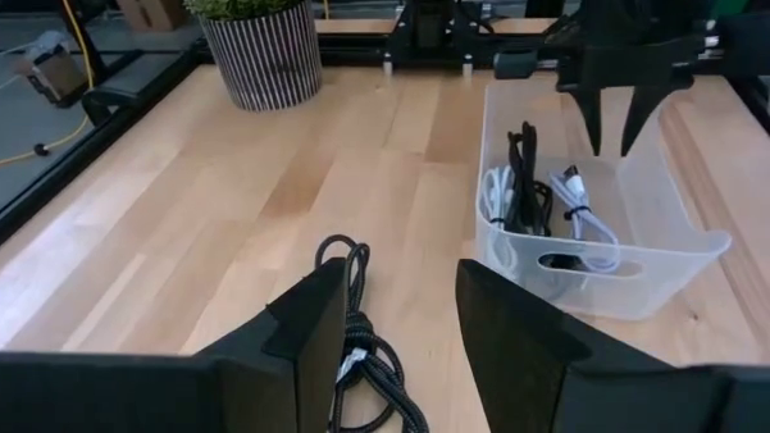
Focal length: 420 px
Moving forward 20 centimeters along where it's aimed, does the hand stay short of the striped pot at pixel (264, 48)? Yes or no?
Yes.

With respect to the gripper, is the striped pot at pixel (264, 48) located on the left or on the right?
Left.

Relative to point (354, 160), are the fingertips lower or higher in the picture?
Lower.

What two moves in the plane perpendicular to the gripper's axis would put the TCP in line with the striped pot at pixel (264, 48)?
Left 12.6 centimeters; up 6.5 centimeters.

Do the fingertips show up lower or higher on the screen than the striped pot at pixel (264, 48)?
Lower.

